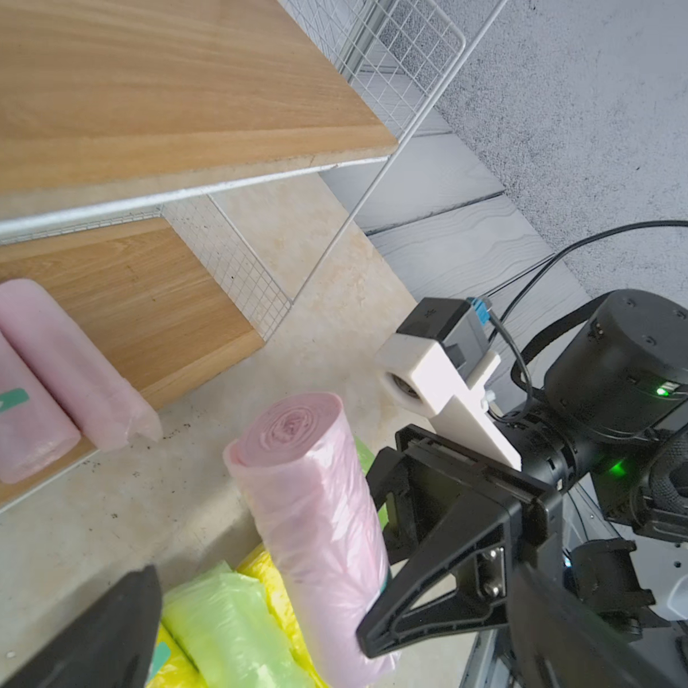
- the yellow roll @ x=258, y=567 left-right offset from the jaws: left by 49 mm
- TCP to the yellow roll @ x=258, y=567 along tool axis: 134 mm
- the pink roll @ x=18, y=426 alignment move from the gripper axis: left by 191 mm; down by 52 mm
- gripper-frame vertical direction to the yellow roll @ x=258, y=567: down
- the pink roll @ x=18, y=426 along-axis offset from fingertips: 136 mm
